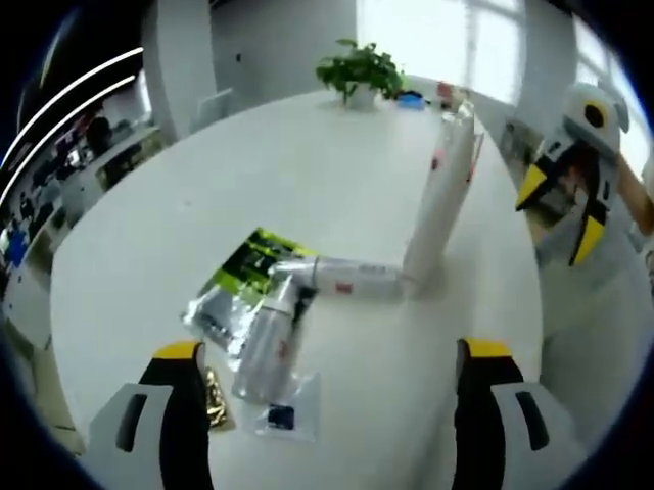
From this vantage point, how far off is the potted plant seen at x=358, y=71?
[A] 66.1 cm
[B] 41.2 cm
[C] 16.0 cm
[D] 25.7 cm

[A] 66.1 cm

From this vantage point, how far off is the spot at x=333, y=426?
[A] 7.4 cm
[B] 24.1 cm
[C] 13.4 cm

[C] 13.4 cm

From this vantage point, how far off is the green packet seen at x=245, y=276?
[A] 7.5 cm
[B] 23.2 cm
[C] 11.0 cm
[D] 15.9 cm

[B] 23.2 cm

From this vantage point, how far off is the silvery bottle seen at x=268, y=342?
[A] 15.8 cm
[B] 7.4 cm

[A] 15.8 cm

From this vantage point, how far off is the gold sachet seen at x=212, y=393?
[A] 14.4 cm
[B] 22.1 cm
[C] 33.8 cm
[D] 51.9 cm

[A] 14.4 cm

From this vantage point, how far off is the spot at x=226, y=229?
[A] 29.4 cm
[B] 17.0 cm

[A] 29.4 cm

